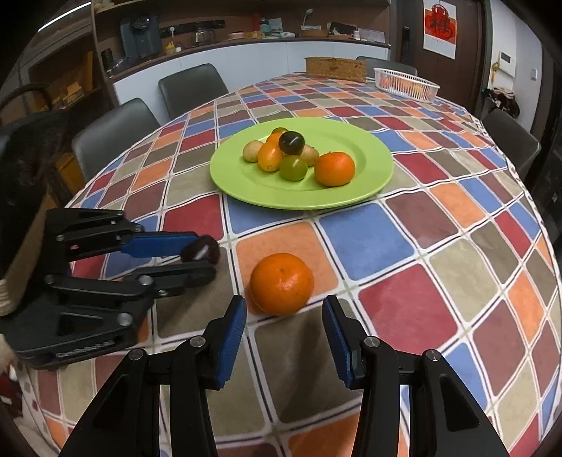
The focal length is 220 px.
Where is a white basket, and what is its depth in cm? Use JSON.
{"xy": [399, 83], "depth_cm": 51.4}
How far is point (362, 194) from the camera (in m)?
0.181
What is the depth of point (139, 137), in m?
0.653
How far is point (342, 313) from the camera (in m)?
0.099
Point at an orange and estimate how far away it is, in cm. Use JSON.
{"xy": [281, 281], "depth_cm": 12.2}
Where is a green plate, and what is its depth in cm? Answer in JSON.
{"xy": [242, 180], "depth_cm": 22.1}
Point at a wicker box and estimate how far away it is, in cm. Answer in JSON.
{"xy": [322, 67], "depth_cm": 67.4}
